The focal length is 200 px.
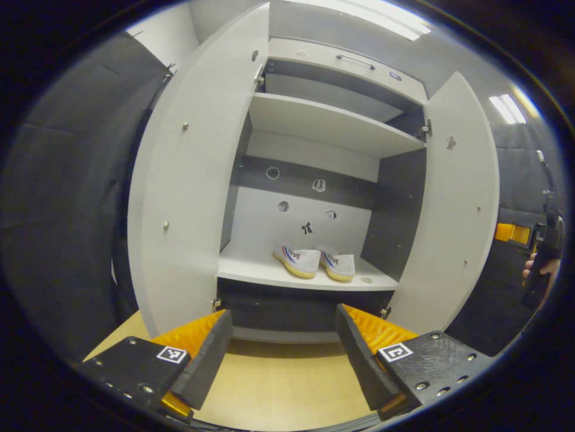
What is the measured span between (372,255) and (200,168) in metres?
0.647

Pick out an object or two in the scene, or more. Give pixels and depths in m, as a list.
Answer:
- shoe cabinet (318, 179): 0.660 m

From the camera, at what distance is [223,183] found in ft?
1.083

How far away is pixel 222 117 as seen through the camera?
8.80 inches

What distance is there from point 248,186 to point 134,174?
53.6 cm

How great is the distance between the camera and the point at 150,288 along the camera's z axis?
0.121 m

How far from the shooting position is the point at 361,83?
412mm

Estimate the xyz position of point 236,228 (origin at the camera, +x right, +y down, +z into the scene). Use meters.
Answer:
(-0.176, 0.051, 0.647)

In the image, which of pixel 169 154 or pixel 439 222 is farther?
pixel 439 222

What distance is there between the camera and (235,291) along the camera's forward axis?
23.88 inches

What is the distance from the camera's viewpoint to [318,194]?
0.667 m

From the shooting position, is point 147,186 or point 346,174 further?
point 346,174

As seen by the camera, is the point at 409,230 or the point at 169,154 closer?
the point at 169,154

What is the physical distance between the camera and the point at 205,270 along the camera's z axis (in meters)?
0.295

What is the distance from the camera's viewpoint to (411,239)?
18.30 inches

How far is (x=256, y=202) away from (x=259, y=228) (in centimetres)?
10.2

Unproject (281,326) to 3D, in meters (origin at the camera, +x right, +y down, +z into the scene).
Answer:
(-0.016, 0.369, 0.476)

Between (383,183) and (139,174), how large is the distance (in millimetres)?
722
